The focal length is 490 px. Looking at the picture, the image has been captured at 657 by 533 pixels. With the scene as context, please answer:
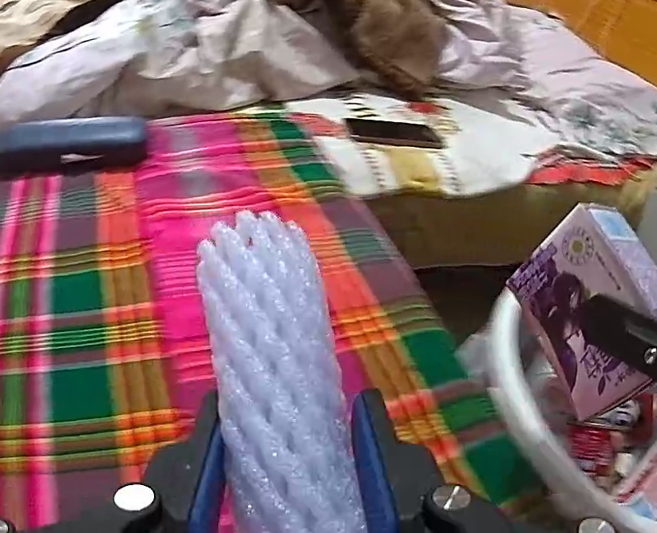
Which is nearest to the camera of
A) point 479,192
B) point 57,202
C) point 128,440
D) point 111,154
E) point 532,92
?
point 128,440

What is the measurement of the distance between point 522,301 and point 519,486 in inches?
3.87

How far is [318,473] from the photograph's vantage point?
0.094 metres

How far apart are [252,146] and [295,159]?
4.1cm

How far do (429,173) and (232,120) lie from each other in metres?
0.333

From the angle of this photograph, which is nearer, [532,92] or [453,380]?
[453,380]

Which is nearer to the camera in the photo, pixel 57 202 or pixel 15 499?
pixel 15 499

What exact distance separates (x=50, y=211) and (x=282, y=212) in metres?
0.171

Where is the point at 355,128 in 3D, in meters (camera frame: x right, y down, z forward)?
(0.044, -0.213, 0.744)

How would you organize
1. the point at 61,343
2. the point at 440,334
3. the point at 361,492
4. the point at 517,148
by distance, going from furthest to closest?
1. the point at 517,148
2. the point at 440,334
3. the point at 61,343
4. the point at 361,492

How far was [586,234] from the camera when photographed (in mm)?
165

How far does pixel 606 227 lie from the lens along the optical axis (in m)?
0.162

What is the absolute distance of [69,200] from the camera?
0.326 m

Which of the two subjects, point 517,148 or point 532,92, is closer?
point 517,148

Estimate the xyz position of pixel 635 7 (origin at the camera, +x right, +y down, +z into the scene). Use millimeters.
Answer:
(875, -724, 1039)

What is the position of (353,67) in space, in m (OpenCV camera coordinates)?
(0.050, -0.370, 0.863)

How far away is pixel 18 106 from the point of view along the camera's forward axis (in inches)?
18.34

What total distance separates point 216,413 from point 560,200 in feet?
2.617

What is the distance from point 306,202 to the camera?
1.197 ft

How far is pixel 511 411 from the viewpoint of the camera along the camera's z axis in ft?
0.809

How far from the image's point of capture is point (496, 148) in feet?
2.576

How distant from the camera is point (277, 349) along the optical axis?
0.342 ft

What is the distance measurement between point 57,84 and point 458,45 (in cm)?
76.4
